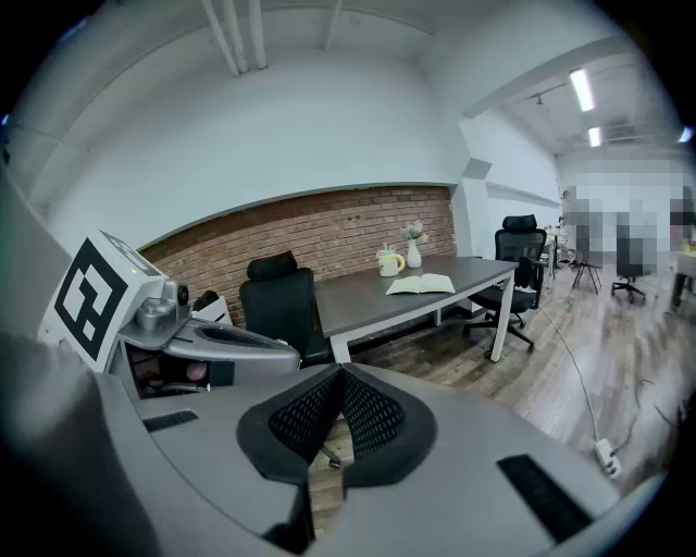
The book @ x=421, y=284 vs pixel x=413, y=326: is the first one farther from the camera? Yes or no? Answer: No
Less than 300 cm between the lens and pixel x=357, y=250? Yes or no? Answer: Yes
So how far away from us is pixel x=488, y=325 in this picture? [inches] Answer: 47.0 in
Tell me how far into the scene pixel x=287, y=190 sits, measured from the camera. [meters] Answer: 1.011 m
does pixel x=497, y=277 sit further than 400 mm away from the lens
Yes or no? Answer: Yes
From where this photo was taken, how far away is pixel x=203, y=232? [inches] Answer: 40.1 in
